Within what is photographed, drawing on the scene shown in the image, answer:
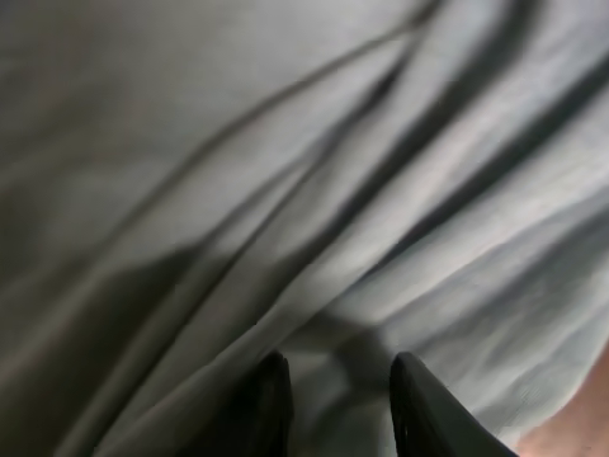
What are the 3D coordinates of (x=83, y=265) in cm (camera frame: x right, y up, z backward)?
(-5.2, -0.9, -10.2)

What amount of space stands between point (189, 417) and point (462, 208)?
3.33 inches

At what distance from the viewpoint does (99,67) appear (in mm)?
107

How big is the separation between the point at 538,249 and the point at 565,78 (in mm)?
52

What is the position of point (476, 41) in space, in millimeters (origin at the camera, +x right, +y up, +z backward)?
(49, 54, -114)

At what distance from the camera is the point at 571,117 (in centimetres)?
11.2

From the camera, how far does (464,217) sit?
10.6cm

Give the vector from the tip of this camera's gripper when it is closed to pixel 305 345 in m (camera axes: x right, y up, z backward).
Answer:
(-0.007, 0.005, -0.006)

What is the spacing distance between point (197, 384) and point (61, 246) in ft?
0.150

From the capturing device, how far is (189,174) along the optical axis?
0.349 feet

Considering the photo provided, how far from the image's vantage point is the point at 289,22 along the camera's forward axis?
0.112 m

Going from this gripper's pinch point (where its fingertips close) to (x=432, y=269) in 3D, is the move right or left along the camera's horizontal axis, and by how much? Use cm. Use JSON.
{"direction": "right", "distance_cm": 2.5}

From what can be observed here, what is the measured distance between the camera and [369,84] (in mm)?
111

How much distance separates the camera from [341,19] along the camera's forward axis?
11.3 centimetres

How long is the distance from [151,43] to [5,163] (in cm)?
4.5

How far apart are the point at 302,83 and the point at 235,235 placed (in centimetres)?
4.4

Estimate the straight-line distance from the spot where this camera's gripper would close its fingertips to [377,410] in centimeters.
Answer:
1.6

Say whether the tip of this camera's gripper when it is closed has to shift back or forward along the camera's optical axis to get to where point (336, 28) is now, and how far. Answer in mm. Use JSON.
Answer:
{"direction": "forward", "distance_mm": 18}

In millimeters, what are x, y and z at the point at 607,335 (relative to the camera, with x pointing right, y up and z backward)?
(85, -30, -107)

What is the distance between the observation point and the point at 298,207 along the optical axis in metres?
0.105

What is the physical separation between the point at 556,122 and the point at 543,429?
3.34 inches

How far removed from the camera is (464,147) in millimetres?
110
